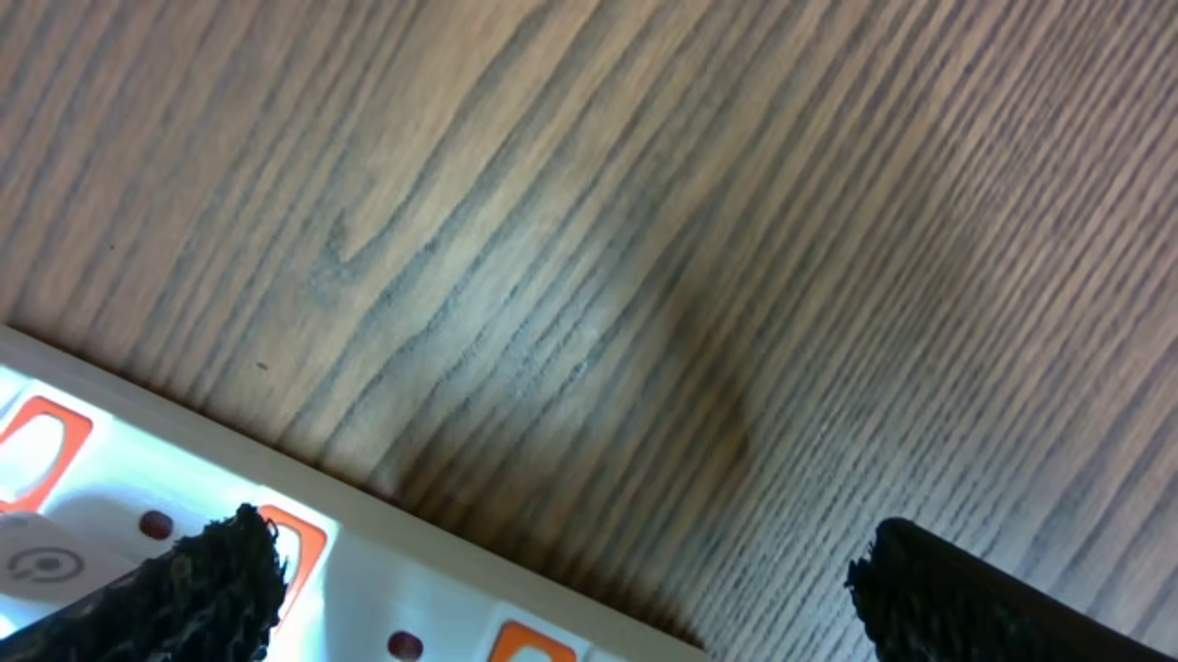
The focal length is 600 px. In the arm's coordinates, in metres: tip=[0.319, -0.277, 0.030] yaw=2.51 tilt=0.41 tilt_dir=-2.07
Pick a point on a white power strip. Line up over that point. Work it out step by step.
White power strip: pixel (113, 456)
Going straight down, the gripper lands at: (593, 480)
Gap right in the picture ≈ -0.095 m
Gap up in the picture ≈ 0.008 m
Picture right, in the arm's axes = (cos(yaw), sin(yaw)) = (cos(2.51), sin(2.51)) = (-0.807, 0.590)
Picture up, in the arm's axes = (-sin(yaw), cos(yaw)) = (-0.590, -0.807)
Move = gap right × picture right + gap up × picture up = -0.095 × (-0.807, 0.590) + 0.008 × (-0.590, -0.807) = (0.072, -0.063) m
New position = tip + move = (0.319, -0.277) + (0.072, -0.063) = (0.391, -0.340) m
Length of the move = √(0.072² + (-0.063)²) = 0.096 m
Already lined up (within 0.02 m)? 0.096 ≥ 0.02, so no
